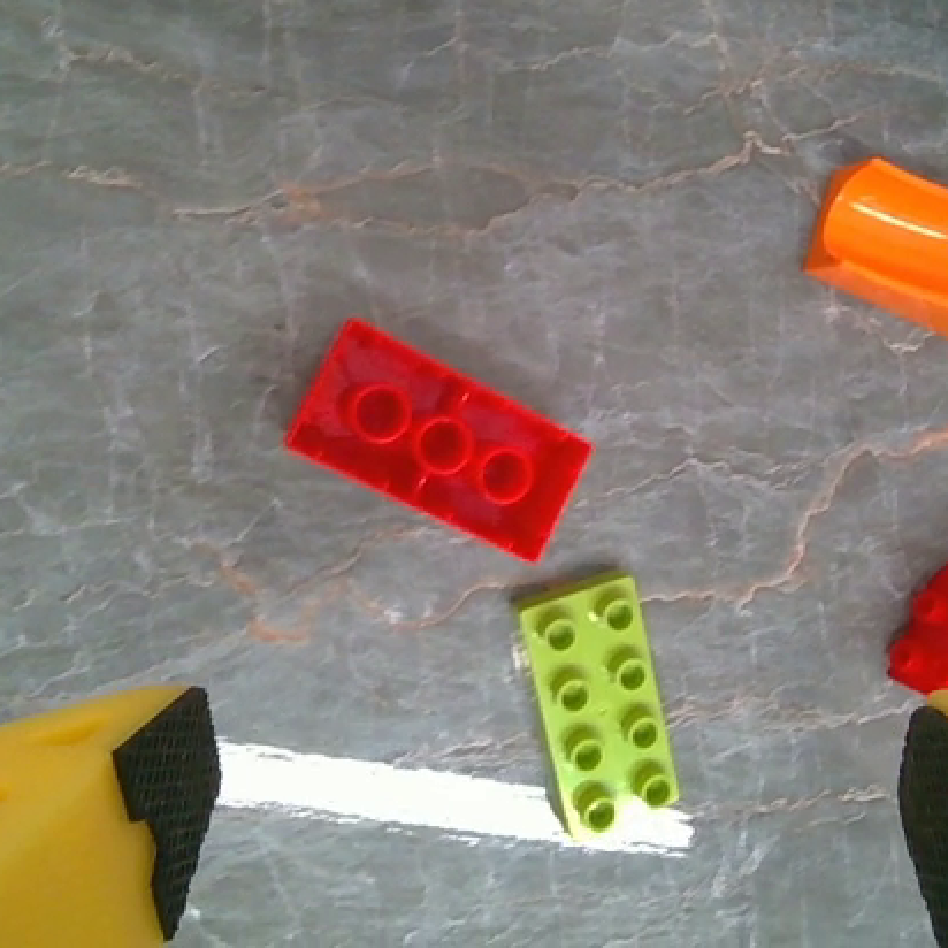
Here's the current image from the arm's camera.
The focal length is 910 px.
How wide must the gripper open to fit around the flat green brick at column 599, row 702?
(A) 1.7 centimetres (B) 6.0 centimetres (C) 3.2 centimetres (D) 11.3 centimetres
C

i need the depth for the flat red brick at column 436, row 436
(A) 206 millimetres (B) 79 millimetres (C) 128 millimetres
A

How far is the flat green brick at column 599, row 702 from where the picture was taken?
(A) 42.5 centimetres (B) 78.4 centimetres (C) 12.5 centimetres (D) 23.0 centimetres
D

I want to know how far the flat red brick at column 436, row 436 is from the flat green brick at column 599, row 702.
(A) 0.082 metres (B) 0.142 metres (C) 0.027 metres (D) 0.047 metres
A

